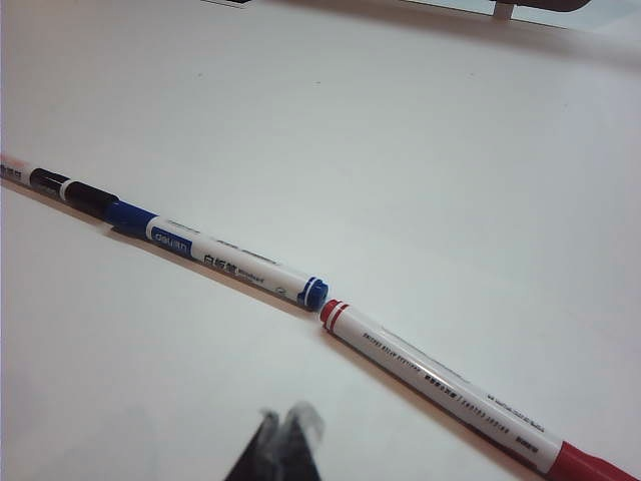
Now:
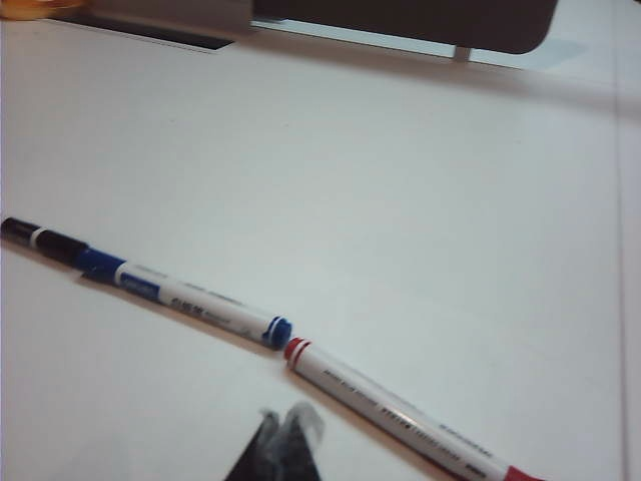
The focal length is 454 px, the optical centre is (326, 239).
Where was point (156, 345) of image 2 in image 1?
[189, 301]
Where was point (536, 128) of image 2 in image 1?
[584, 91]
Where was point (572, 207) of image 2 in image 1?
[624, 175]
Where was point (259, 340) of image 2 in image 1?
[294, 300]
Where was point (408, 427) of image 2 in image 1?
[453, 396]
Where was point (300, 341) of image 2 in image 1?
[338, 303]
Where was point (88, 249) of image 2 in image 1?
[118, 201]
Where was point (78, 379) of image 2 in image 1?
[110, 333]
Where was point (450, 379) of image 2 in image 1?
[495, 348]
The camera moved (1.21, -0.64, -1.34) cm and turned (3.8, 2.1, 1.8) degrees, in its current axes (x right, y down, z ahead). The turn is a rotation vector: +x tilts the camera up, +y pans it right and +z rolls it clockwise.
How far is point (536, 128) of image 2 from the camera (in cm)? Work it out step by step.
Same point in image 1: (584, 91)
Lens distortion: small
With the camera's turn undone = (584, 91) rotated by (-3.8, -2.1, -1.8) degrees = (554, 119)
Parallax in x = 554 − 536 = 18 px
Pixels from centre = 554 − 326 = 228 px
Depth = (focal length × move right − pixels from centre × move ahead) / parallax = (454 × 1.21 − 228 × (-1.34)) / 18 = (549.34 − (-305.52)) / 18 = 854.86 / 18 = 47.5 cm
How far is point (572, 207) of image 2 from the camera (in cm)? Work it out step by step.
Same point in image 1: (624, 175)
Lens distortion: small
With the camera's turn undone = (624, 175) rotated by (-3.8, -2.1, -1.8) degrees = (597, 198)
Parallax in x = 597 − 572 = 25 px
Pixels from centre = 597 − 326 = 271 px
Depth = (focal length × move right − pixels from centre × move ahead) / parallax = (454 × 1.21 − 271 × (-1.34)) / 25 = (549.34 − (-363.14)) / 25 = 912.48 / 25 = 36.5 cm
